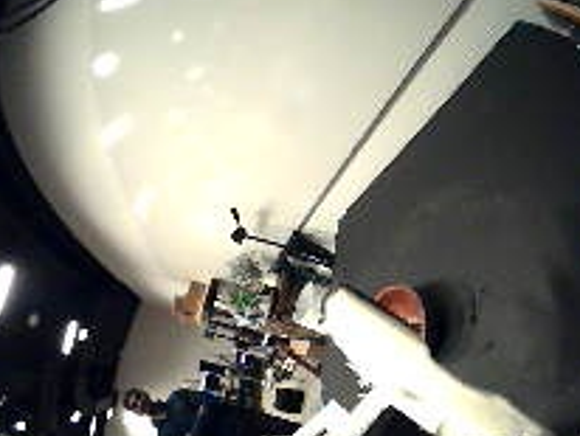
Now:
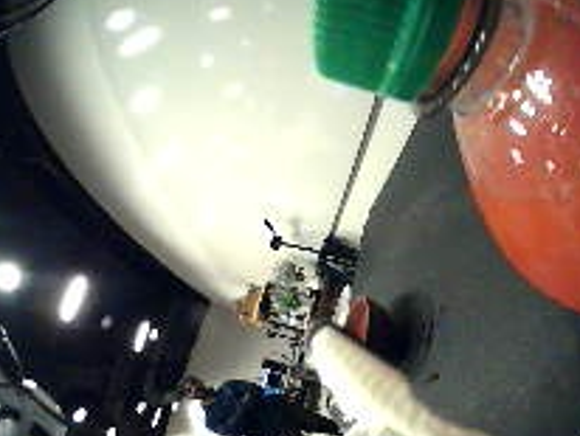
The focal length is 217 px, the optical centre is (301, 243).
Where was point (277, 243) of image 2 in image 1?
[238, 235]
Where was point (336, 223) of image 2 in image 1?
[305, 221]
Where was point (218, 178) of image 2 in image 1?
[183, 156]
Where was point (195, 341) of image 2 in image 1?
[124, 343]
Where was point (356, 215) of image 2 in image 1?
[330, 214]
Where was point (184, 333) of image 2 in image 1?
[114, 334]
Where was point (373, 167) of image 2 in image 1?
[360, 170]
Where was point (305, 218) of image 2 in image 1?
[279, 209]
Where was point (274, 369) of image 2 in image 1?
[213, 372]
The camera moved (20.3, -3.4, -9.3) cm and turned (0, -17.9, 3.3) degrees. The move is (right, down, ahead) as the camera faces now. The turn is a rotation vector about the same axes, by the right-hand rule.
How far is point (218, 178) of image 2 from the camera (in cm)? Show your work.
Match in image 1: (183, 156)
Lens distortion: too large to triangulate
Depth ≈ 122.2 cm
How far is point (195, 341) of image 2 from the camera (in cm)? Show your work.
Match in image 1: (124, 343)
Lens distortion: too large to triangulate
Depth ≈ 523.5 cm
